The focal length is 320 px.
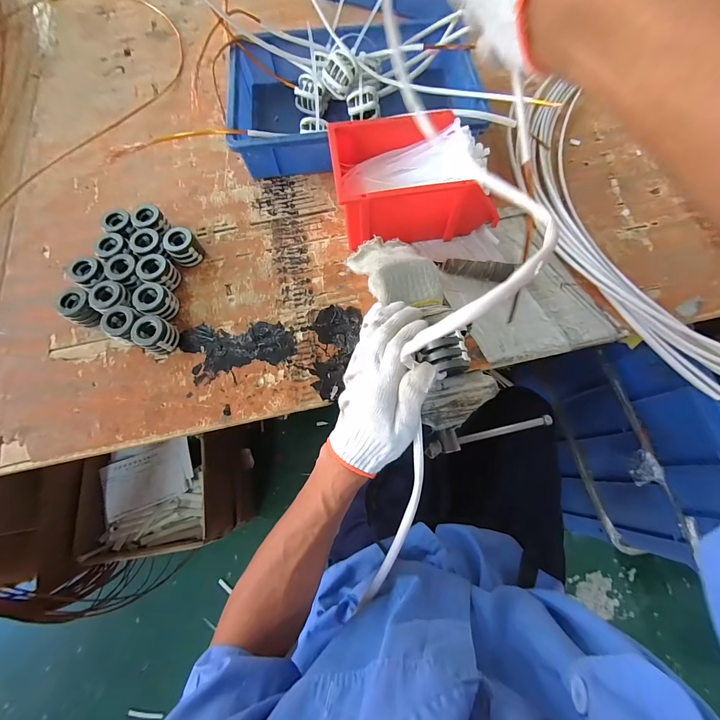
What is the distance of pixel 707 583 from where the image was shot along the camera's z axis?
0.191 m

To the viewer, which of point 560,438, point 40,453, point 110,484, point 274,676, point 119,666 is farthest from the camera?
point 119,666

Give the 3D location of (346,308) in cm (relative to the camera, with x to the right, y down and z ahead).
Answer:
(-2.2, -8.2, 51.4)

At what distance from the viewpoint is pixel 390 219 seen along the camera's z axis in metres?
0.481

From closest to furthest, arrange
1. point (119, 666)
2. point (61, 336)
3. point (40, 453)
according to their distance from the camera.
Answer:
point (40, 453)
point (61, 336)
point (119, 666)

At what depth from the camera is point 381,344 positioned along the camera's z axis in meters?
0.322

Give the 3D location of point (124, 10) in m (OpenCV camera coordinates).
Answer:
(-0.600, -0.891, 0.822)

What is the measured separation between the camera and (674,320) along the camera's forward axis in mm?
497

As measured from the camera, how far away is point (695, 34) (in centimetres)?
13.6

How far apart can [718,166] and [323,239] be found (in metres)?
0.492

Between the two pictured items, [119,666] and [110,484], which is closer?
[110,484]

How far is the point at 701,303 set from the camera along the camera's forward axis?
50.7 cm

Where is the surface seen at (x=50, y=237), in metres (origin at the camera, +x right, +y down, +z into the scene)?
(-0.550, -0.217, 0.574)

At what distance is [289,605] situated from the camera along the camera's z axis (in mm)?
326

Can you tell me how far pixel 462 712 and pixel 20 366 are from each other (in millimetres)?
680

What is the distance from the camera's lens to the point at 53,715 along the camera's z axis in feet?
3.402

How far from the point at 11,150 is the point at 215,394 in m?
0.748

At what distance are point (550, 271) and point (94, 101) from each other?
99.8 cm

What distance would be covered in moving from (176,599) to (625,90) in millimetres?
1685

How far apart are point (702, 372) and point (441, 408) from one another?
448mm

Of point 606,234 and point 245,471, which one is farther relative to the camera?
point 245,471

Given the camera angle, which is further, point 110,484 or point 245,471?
point 245,471

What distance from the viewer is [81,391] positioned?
18.98 inches
